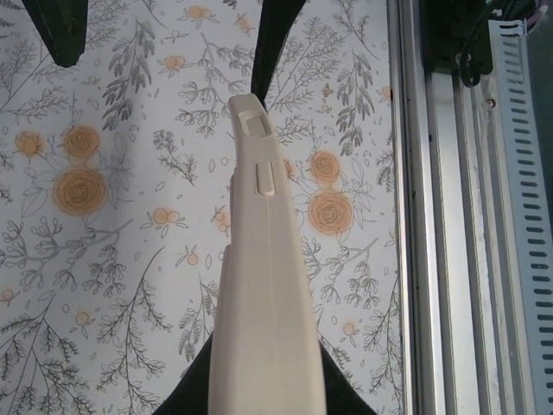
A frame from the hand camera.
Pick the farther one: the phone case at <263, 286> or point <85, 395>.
I think point <85, 395>.
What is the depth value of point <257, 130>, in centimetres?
Somewhere near 11 centimetres.
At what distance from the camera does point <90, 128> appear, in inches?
12 inches from the camera.
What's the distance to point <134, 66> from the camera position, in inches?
Looks like 12 inches.
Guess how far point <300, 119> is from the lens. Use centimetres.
Depth: 34 centimetres.
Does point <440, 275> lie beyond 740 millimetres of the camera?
No.
